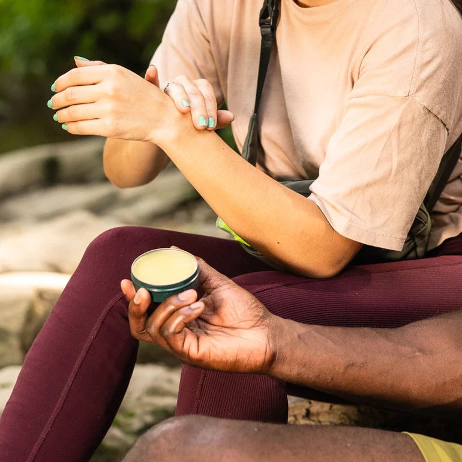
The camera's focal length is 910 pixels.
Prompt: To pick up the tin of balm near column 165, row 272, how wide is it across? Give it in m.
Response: 0.081 m

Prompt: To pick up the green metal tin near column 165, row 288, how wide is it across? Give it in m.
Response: 0.076 m

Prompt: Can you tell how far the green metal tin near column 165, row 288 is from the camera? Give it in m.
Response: 1.050 m

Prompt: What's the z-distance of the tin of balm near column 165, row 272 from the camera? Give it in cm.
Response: 109.8 cm

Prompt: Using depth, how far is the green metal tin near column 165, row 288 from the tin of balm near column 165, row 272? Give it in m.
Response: 0.051 m

